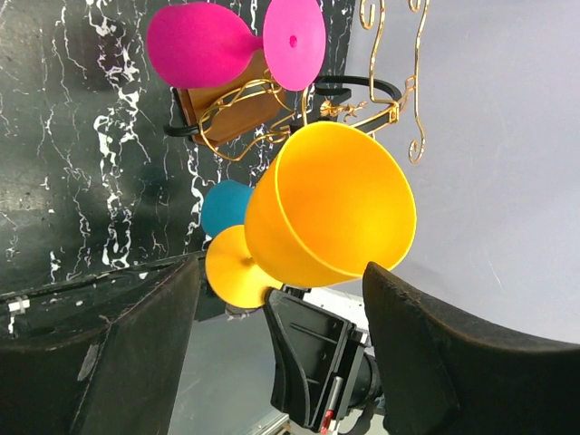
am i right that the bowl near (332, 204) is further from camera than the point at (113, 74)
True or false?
False.
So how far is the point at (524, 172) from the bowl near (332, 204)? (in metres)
Approximately 0.566 m.
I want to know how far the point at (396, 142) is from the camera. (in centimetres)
Looks like 77.3 cm.
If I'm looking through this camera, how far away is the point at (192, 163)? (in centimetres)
About 56.1 cm.
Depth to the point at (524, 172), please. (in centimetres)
The camera is 62.9 cm from the point at (524, 172).
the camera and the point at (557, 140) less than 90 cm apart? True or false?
True.
